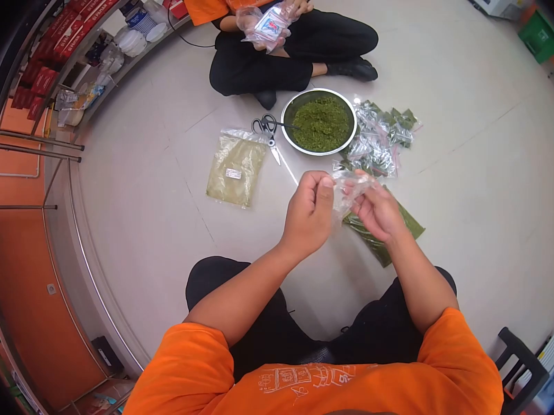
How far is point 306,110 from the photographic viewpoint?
63.7 centimetres

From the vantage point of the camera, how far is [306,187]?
29.9 cm

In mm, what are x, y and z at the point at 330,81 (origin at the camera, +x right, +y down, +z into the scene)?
(191, -470, 673)

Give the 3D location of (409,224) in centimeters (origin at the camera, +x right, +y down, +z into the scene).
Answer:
(41.1, 5.0, 57.2)

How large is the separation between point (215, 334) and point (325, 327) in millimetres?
504

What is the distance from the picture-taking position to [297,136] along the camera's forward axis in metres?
0.67

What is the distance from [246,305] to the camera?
11.57 inches

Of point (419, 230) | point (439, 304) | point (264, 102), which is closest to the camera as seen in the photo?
point (439, 304)

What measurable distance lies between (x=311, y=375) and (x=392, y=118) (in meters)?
0.75

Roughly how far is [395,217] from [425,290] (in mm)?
154

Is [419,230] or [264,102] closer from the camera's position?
[419,230]

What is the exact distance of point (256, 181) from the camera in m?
0.71

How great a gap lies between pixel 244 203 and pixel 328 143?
0.33m

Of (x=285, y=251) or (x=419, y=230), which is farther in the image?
(x=419, y=230)

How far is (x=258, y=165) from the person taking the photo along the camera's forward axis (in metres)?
0.70

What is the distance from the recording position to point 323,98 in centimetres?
63.4

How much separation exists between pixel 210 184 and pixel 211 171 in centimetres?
4.8

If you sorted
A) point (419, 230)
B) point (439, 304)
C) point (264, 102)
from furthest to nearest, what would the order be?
point (264, 102) > point (419, 230) > point (439, 304)

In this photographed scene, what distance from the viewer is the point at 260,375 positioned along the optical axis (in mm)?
233

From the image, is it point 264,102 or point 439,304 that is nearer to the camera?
point 439,304

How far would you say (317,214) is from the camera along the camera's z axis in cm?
28.2

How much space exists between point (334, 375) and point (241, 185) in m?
0.60

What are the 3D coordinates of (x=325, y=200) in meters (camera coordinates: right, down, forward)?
(0.066, -0.010, 0.287)
